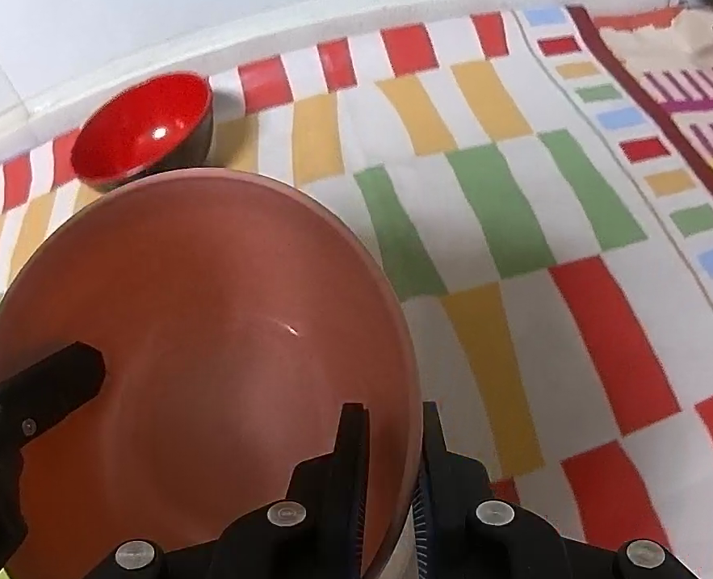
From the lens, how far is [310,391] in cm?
15.2

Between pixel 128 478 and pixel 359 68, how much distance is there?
0.38m

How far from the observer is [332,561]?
0.07 meters

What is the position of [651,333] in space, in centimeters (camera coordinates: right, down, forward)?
(16.7, 2.6, 24.7)

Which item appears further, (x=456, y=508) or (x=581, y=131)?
(x=581, y=131)

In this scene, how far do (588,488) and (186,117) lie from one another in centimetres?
36.9

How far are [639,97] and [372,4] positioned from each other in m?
0.25

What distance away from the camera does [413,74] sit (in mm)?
402

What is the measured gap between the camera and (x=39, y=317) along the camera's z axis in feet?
0.44

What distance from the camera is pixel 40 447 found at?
129 mm

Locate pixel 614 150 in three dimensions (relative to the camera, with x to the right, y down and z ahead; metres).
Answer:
(0.191, -0.103, 0.324)

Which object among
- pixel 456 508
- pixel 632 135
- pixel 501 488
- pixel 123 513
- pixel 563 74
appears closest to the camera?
pixel 456 508

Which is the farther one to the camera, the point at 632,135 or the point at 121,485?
the point at 632,135

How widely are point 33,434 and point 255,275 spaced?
0.08m

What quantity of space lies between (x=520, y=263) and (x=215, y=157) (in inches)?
9.81

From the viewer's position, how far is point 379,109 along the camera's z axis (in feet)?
1.25

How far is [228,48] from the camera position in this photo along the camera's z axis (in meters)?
0.41

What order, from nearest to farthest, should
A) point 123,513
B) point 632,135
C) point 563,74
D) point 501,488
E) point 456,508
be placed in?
point 456,508 → point 123,513 → point 501,488 → point 632,135 → point 563,74

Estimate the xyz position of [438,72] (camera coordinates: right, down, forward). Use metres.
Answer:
(0.070, -0.188, 0.399)

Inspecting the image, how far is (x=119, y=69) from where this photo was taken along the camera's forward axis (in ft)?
1.37

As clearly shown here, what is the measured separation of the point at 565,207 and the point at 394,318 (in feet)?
0.79

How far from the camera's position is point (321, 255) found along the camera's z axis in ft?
0.44

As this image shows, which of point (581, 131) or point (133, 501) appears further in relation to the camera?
point (581, 131)
